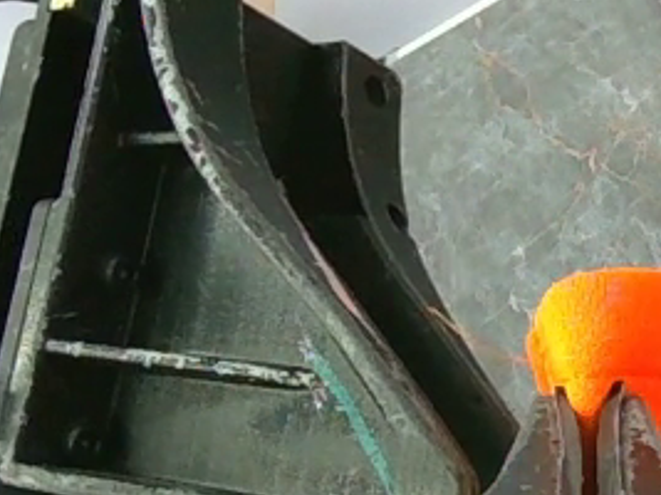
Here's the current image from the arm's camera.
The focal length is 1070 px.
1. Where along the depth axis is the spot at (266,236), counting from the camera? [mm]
Approximately 182 mm.
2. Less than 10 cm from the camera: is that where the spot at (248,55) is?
No.
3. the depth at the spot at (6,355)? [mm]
Approximately 202 mm.
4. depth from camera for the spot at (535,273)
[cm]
Approximately 43.2 cm.
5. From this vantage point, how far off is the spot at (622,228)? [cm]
Approximately 41.2 cm.
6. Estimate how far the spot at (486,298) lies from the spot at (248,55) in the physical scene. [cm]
Approximately 24.4 cm.
